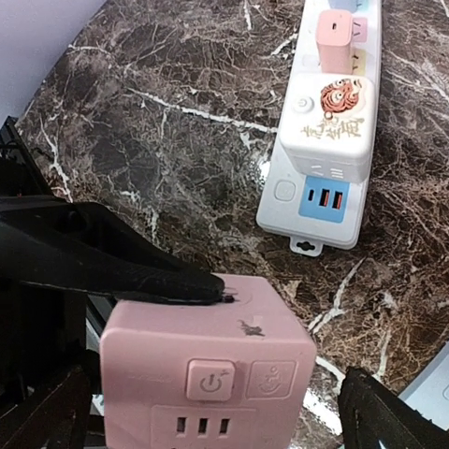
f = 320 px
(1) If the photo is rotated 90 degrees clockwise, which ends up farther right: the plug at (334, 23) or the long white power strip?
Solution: the plug
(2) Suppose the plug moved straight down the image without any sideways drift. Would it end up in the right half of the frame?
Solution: yes
